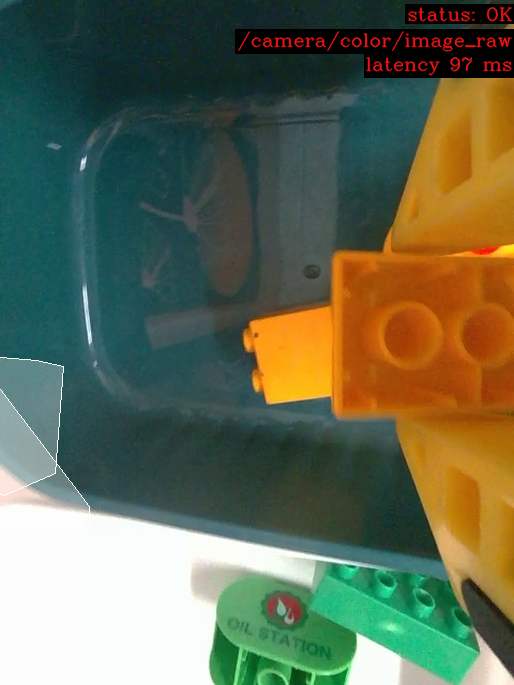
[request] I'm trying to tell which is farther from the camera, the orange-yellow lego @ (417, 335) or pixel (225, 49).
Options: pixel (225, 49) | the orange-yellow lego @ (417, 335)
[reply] pixel (225, 49)
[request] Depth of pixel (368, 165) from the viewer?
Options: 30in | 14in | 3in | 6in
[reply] 6in
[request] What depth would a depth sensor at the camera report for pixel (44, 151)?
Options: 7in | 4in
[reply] 7in
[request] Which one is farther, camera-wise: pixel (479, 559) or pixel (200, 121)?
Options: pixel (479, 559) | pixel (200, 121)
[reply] pixel (200, 121)
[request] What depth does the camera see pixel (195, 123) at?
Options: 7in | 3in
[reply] 7in
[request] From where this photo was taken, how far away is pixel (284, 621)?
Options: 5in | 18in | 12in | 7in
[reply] 7in
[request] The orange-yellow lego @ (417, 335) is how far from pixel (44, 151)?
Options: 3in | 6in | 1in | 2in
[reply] 6in
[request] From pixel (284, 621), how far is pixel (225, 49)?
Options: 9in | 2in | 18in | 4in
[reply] 9in
